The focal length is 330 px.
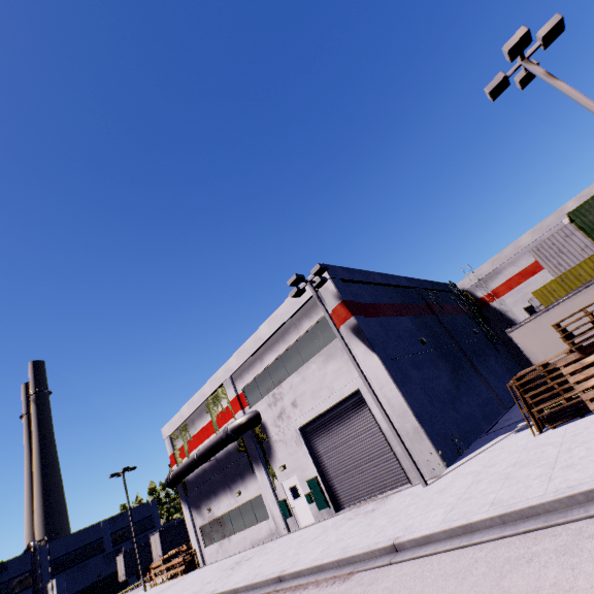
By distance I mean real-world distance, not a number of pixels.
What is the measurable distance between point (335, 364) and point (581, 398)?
985 centimetres

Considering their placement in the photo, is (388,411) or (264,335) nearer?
(388,411)

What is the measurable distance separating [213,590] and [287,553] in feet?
11.6

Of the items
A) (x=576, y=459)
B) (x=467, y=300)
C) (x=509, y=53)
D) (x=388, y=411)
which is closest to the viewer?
(x=576, y=459)

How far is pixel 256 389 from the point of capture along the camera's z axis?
864 inches

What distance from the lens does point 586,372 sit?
395 inches

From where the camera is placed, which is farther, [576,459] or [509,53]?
[509,53]

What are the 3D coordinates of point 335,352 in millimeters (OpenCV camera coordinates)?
(2027, 2946, 17482)

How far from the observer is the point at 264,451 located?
2092 centimetres

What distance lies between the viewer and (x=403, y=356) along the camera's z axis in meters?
17.7

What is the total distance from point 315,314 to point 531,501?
1287 centimetres

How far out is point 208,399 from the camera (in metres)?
25.4

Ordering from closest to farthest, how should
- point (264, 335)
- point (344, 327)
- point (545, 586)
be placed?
point (545, 586), point (344, 327), point (264, 335)

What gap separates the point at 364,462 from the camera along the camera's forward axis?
16.5 meters

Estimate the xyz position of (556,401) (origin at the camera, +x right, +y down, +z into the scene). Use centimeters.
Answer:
(823, 335, 1063)

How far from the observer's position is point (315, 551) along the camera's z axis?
11.6 m

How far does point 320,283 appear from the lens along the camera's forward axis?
1706 centimetres

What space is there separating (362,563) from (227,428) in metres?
14.5

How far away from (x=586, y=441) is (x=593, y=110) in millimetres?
8965

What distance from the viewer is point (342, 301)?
1701 centimetres

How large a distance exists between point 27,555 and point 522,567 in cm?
6753

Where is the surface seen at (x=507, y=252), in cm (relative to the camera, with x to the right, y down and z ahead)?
(1970, -414, 3110)

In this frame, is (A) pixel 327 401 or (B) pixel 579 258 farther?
(B) pixel 579 258
